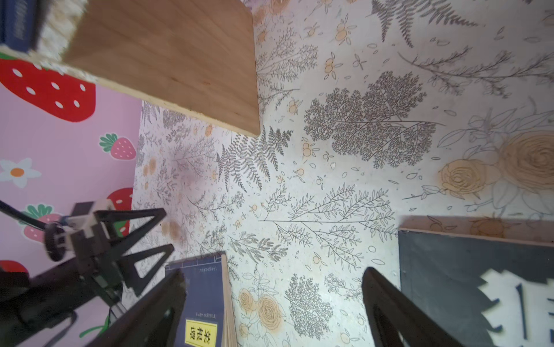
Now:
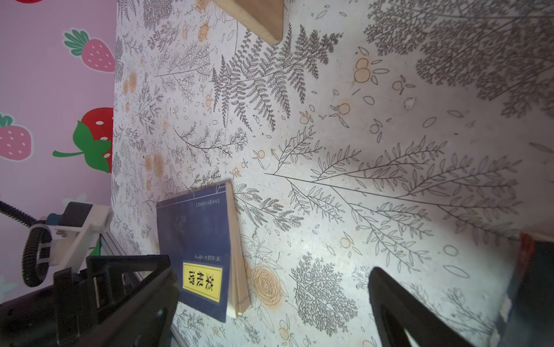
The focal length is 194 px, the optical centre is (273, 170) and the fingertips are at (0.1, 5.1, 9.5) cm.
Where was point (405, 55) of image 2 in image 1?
[325, 140]
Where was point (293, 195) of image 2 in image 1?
[279, 233]
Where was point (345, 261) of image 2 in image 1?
[318, 274]
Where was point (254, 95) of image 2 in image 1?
[246, 168]
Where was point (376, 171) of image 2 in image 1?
[324, 207]
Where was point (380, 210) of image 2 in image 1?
[331, 232]
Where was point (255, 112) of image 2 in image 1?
[248, 179]
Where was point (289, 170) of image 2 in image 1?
[274, 215]
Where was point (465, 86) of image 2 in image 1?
[355, 155]
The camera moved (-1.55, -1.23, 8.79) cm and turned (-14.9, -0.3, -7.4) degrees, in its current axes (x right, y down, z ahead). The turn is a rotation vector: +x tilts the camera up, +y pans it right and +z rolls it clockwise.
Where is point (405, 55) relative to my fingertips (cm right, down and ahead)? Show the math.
Same point in image 1: (325, 140)
Lens distortion: small
Without the rotation = (325, 140) rotated by (14.9, 0.3, 7.4) degrees = (337, 93)
Parallax in x = 337 - 405 = -68 px
Pixels from centre = 337 - 273 = 64 px
Depth = (focal length * move right - pixels from centre * move ahead) / parallax = (194 * (-1.55) - 64 * 8.79) / (-68) = (-300.7 - 562.56) / (-68) = -863.26 / (-68) = 12.7 cm
Right of the camera ≈ 8.6 cm
Down from the camera ≈ -7.0 cm
From the fingertips = (right, down, depth) - fingertips = (8.6, -7.0, 12.7) - (0.1, 5.1, 9.5) = (8.5, -12.1, 3.2) cm
Between the fingers? no
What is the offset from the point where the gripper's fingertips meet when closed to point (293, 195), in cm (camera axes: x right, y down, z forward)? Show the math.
Same point in image 1: (279, 233)
Lens distortion: small
Without the rotation = (279, 233) rotated by (14.9, 0.3, 7.4) degrees = (275, 181)
Parallax in x = 275 - 293 = -18 px
Pixels from centre = 275 - 273 = 2 px
Depth = (focal length * move right - pixels from centre * move ahead) / parallax = (194 * (-1.55) - 2 * 8.79) / (-18) = (-300.7 - 17.58) / (-18) = -318.28 / (-18) = 17.7 cm
Right of the camera = (x - centre x) * depth / focal length = (293 - 273) * 17.7 / 194 = 1.8 cm
Down from the camera = (y - centre y) * depth / focal length = (195 - 170) * 17.7 / 194 = 2.3 cm
From the fingertips = (right, down, depth) - fingertips = (1.8, 2.3, 17.7) - (0.1, 5.1, 9.5) = (1.7, -2.8, 8.2) cm
Between the fingers? no
